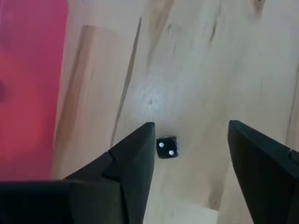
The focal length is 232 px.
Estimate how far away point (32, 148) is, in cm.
14.5
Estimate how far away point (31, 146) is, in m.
0.14
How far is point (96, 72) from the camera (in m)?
0.18
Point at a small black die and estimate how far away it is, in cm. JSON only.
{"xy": [167, 148], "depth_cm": 15.5}
